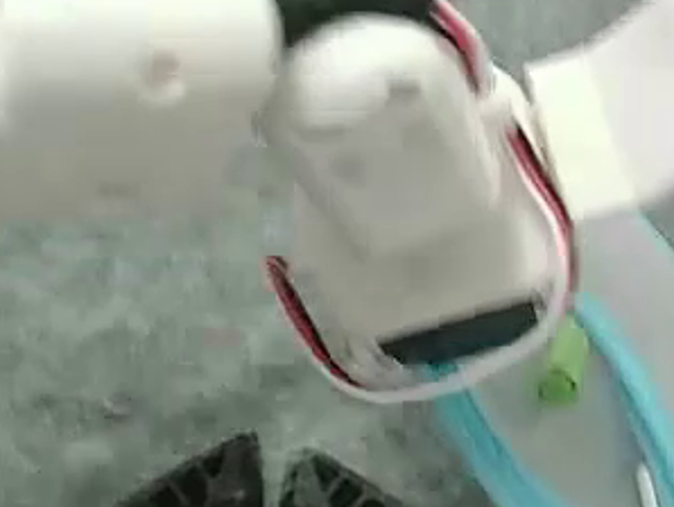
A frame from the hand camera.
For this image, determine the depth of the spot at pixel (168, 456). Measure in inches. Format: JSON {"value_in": 13.0}
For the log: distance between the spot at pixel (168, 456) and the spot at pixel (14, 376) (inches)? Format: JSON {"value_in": 2.2}
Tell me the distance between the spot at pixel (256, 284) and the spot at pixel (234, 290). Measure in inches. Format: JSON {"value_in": 0.4}
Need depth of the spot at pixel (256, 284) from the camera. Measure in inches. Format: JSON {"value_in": 14.7}
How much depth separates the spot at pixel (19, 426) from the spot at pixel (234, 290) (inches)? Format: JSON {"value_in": 1.9}
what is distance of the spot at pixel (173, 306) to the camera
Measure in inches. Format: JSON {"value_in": 14.1}
